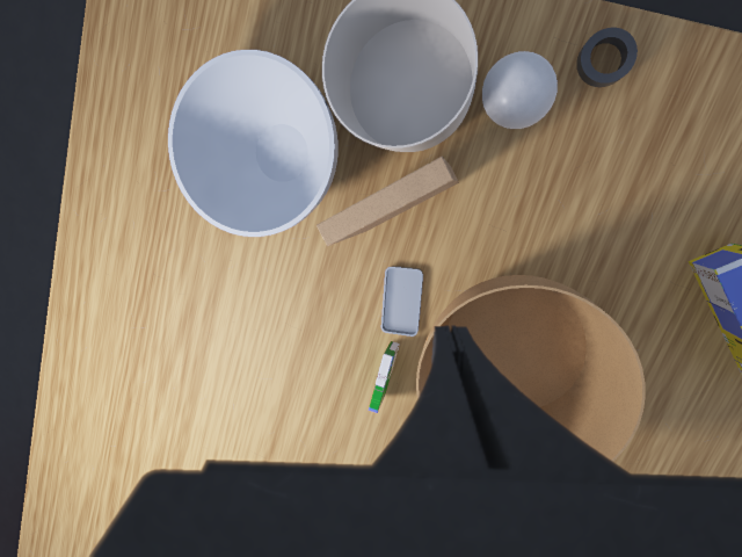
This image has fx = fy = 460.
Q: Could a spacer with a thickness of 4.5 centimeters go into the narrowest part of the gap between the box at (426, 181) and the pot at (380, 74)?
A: No
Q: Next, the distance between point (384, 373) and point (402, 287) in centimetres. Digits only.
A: 10.0
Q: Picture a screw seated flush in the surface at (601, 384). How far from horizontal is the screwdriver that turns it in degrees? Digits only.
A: 12
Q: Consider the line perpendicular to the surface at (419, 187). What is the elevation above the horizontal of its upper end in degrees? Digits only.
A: 89
